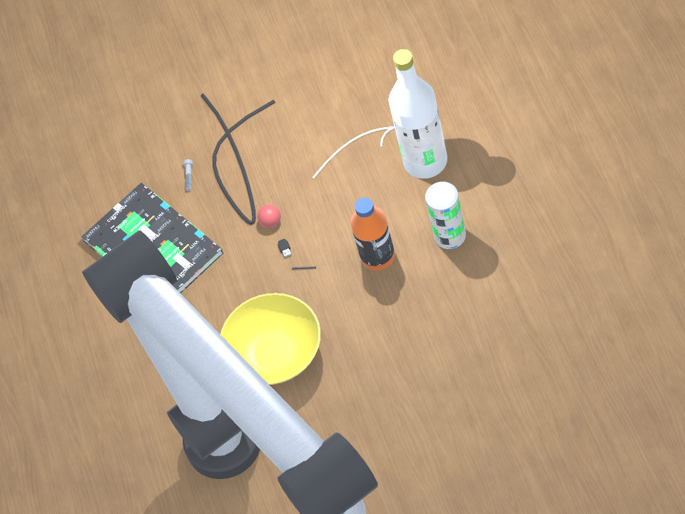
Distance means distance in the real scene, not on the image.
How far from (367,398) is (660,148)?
658 mm

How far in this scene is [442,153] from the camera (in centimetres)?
351.1

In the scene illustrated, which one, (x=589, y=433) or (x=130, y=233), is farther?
(x=130, y=233)

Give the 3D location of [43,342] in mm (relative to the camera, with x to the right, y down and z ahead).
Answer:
(-501, 143, 3496)

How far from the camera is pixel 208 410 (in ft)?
10.484

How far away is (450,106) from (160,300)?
857mm

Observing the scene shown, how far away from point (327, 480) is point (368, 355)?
0.618 m

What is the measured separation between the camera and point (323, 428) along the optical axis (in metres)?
3.334

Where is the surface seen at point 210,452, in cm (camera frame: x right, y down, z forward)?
(-20.5, 30.4, 323.9)

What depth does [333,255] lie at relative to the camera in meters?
3.493

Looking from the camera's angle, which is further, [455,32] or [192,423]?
[455,32]

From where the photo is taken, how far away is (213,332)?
293.3 cm

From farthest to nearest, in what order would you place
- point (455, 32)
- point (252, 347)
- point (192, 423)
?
point (455, 32), point (252, 347), point (192, 423)

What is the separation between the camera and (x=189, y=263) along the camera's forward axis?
3510 mm

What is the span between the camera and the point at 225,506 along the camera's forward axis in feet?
10.799

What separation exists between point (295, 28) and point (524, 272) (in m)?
0.664

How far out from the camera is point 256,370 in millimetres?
3400
